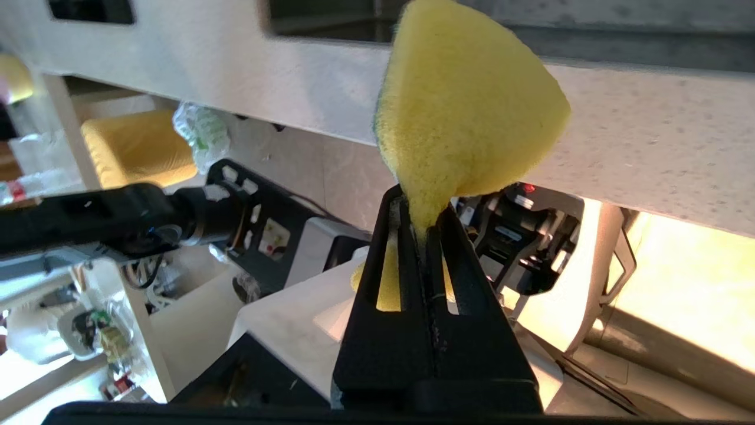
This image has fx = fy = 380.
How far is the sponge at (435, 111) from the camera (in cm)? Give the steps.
Real size ≈ 6.0 cm
Endpoints: (380, 152), (525, 45)
Size in pixels = √((525 - 380)² + (152 - 45)²) = 180 px
Distance from the camera = focal length × real size / size in pixels = 380 × 6.0 / 180 = 12.7 cm
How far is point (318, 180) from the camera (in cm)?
173.2
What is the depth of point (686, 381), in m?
1.090
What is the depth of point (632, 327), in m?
1.138
